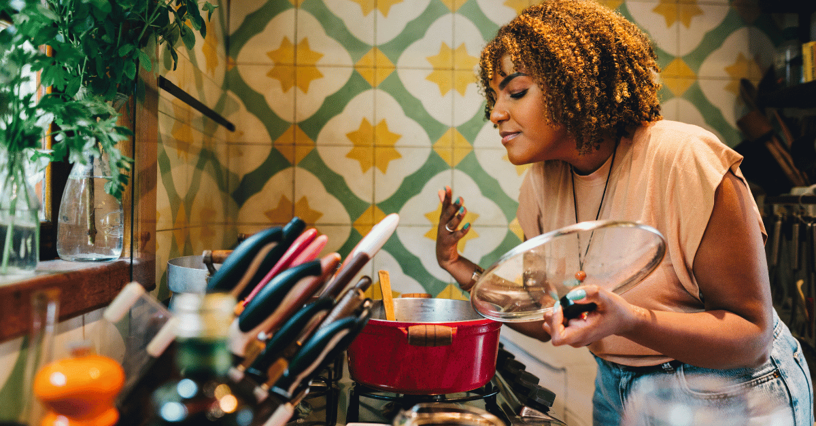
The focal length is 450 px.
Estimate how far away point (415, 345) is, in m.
0.71
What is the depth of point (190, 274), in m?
0.77
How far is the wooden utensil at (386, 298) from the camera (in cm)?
85.0
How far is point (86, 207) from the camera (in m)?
0.73
